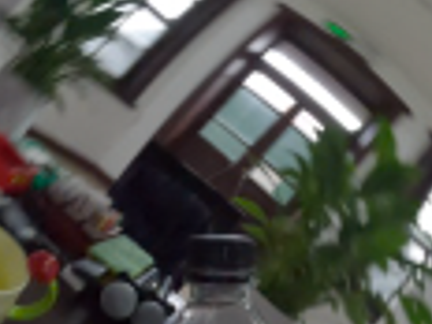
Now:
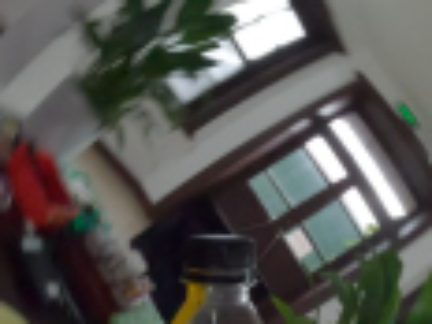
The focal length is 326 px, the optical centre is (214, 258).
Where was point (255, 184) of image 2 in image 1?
[207, 133]
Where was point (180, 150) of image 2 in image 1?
[127, 122]
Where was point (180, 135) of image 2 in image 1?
[123, 108]
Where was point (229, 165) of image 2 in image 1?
[177, 122]
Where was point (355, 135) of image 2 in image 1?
[292, 62]
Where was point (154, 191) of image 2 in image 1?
[113, 169]
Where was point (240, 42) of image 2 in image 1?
[156, 7]
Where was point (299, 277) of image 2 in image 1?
[275, 208]
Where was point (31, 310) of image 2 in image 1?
hidden
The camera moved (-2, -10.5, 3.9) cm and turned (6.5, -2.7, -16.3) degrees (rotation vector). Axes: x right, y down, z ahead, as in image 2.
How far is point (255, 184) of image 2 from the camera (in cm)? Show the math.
Match in image 1: (207, 133)
Lens distortion: too large to triangulate
Depth ~ 331.6 cm
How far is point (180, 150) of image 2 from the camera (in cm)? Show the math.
Match in image 1: (127, 122)
Lens distortion: too large to triangulate
Depth ~ 311.7 cm
